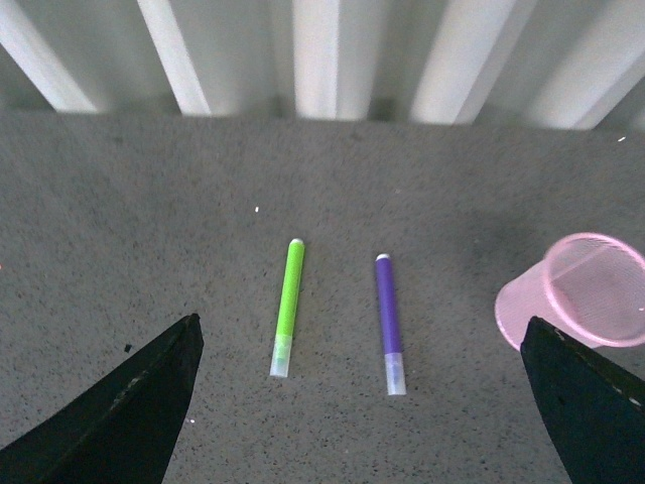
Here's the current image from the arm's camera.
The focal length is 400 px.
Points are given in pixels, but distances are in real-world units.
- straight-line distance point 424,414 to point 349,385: 6.9 cm.
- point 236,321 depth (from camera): 37.3 cm.
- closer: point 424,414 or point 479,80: Point 424,414.
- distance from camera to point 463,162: 46.9 cm.
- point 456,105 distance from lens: 46.2 cm.
